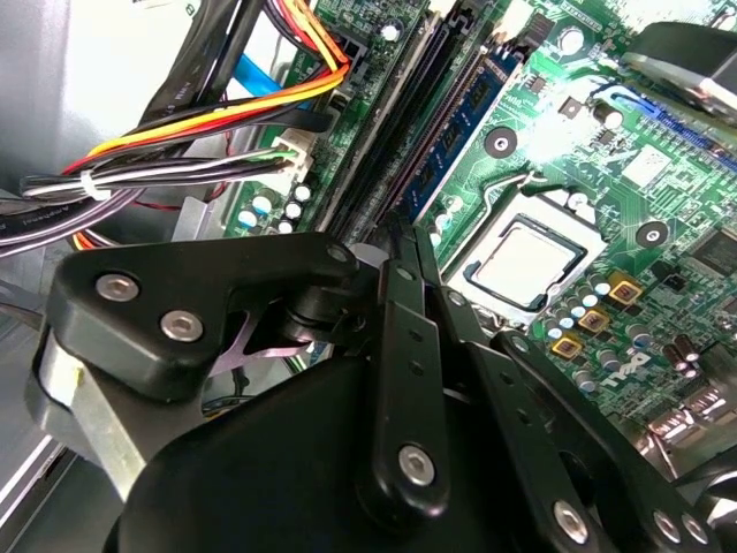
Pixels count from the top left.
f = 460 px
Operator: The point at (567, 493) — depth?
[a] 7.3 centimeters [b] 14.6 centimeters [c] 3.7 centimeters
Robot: a
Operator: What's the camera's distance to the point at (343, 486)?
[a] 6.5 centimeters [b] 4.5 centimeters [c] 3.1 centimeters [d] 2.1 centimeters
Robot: a
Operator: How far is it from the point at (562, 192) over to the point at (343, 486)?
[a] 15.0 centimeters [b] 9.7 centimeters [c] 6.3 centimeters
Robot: a
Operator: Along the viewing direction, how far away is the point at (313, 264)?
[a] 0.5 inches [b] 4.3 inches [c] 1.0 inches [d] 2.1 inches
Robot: b
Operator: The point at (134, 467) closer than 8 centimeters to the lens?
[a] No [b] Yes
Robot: b
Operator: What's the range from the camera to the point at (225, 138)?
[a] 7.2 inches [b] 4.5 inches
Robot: a
